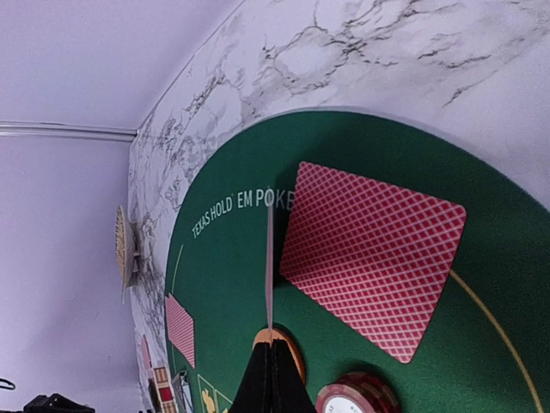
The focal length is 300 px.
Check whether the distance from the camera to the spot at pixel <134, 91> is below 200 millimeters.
Nope
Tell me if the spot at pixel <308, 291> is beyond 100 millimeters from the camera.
Yep
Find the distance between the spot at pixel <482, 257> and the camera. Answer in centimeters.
The depth is 7.6 centimeters.
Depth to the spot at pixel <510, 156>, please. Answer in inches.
It's roughly 2.8 inches from the lens.
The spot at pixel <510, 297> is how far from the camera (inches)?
It's about 2.6 inches away.
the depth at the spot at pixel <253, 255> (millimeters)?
187 millimeters from the camera.
